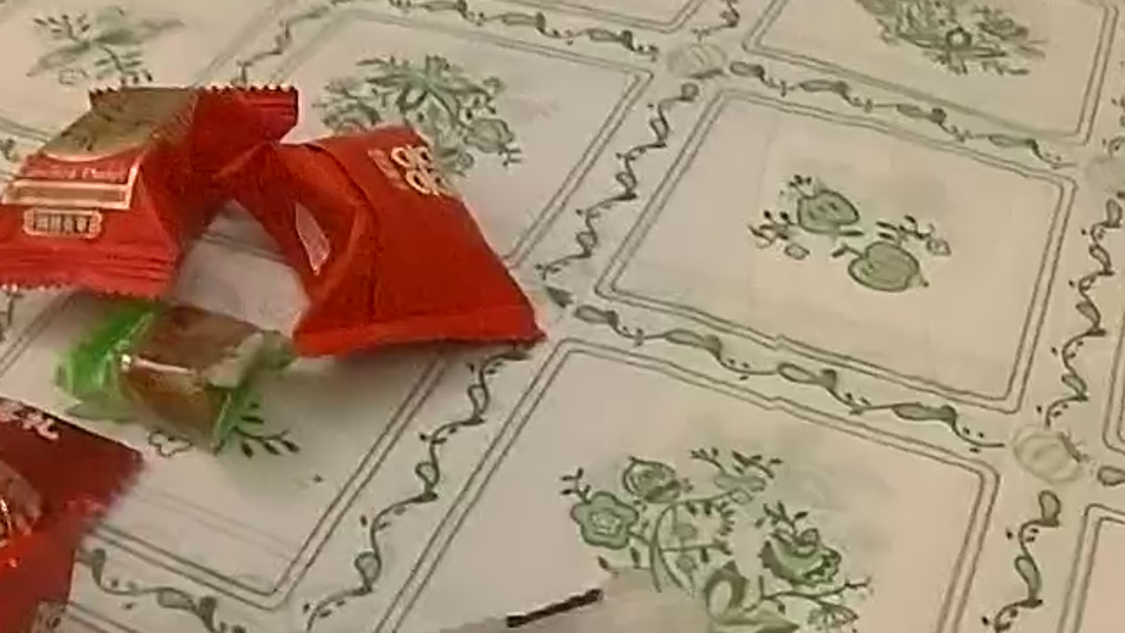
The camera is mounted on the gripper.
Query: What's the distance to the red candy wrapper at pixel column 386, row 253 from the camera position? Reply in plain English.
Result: It's about 23 centimetres away.
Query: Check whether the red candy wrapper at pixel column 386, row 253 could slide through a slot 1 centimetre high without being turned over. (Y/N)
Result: N.
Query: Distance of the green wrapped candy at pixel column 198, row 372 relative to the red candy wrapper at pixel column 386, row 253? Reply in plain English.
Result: About 4 centimetres, straight-line.
